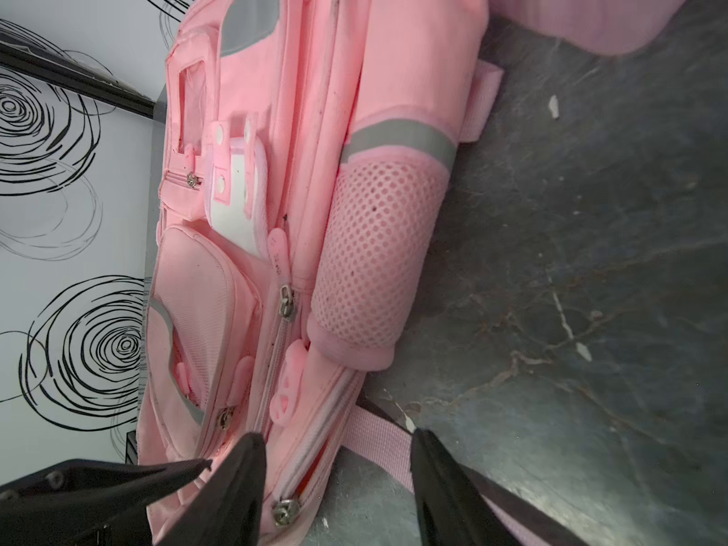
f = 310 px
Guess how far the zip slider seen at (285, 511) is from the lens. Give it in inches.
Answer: 5.3
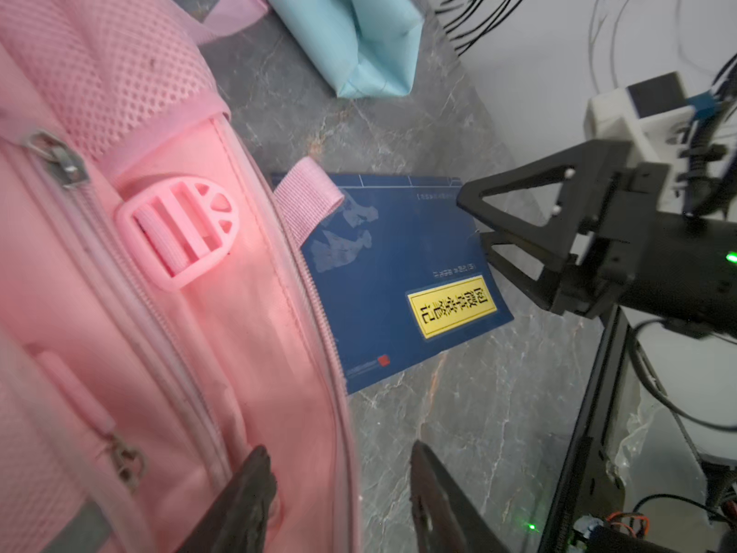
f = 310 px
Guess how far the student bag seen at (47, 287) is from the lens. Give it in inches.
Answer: 3.4
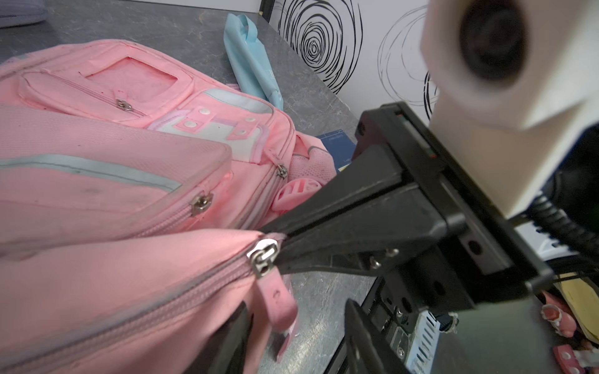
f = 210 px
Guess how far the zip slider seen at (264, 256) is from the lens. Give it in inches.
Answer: 3.4
